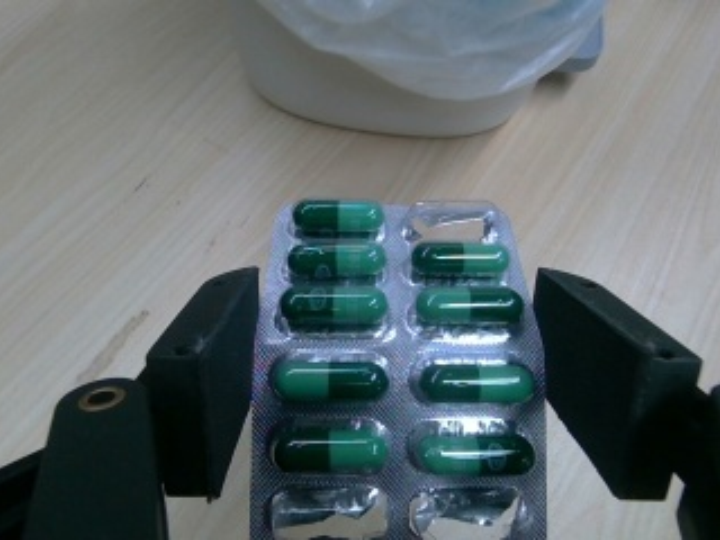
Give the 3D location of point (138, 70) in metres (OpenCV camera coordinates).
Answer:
(-0.142, -0.127, 0.308)

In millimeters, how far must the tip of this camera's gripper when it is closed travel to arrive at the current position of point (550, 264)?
164

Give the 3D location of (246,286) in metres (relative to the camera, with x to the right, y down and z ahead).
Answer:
(-0.020, 0.003, 0.088)

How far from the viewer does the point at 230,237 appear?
0.257 m

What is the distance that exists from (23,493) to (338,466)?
0.043m

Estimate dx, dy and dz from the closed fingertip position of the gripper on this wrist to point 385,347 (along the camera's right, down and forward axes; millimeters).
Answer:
(-4, 6, -30)

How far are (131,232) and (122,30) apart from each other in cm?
16.1

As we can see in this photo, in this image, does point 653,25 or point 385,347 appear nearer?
point 385,347

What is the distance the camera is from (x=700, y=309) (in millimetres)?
240

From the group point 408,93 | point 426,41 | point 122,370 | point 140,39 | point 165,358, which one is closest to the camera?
point 165,358

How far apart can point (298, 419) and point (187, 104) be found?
26.7 centimetres

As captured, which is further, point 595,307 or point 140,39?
point 140,39

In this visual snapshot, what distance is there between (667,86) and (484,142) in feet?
0.412

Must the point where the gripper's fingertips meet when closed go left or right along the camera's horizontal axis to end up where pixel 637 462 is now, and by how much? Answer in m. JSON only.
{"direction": "right", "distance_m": 0.033}

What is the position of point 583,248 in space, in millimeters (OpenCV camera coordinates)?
(116, -11, 255)

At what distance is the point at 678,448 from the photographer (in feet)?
0.230

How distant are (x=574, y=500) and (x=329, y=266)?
0.593 feet

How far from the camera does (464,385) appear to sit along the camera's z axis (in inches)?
3.18

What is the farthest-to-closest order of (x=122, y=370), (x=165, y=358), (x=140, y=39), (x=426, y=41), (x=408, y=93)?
(x=140, y=39)
(x=408, y=93)
(x=122, y=370)
(x=426, y=41)
(x=165, y=358)

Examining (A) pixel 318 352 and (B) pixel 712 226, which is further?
(B) pixel 712 226

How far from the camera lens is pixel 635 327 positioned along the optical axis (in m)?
0.074

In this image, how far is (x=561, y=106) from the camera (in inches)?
11.64

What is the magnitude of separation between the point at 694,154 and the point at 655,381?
0.273m

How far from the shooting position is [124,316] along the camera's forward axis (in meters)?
0.238

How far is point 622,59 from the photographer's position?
1.025 ft

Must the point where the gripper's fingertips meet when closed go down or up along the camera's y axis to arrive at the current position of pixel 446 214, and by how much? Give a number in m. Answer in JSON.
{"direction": "up", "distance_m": 0.018}

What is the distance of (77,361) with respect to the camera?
9.01 inches
